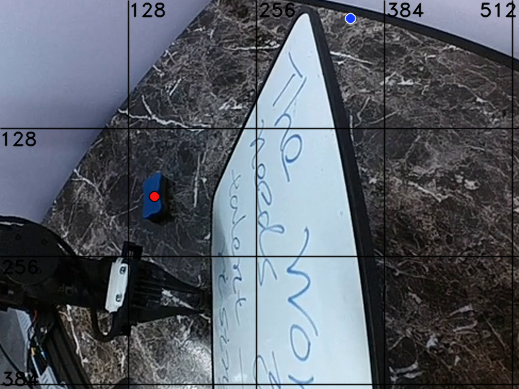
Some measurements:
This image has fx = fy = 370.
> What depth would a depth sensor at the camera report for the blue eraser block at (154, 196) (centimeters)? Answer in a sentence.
That's 52.4 centimeters.
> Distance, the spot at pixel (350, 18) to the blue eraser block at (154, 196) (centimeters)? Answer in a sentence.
That's roughly 40.3 centimeters.
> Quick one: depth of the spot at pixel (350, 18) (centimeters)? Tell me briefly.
Depth: 51.3 centimeters.
